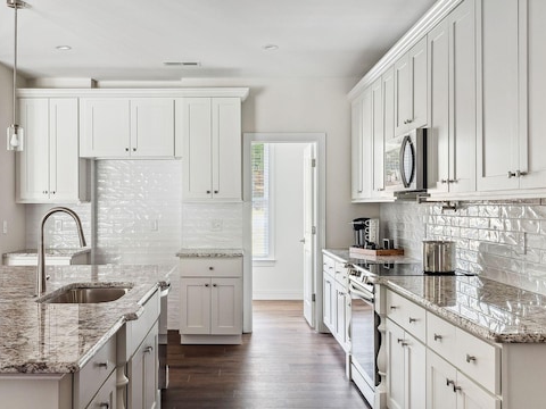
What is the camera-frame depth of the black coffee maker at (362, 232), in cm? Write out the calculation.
Edges: (361, 217), (359, 247)
Real size across the view ≈ 29.5 cm
Size in the image = √((361 - 359)² + (247 - 217)²) = 30 px
Focal length ≈ 520 px
Depth = focal length × real size / size in the image = 520 × 29.5 / 30 = 511.3 cm
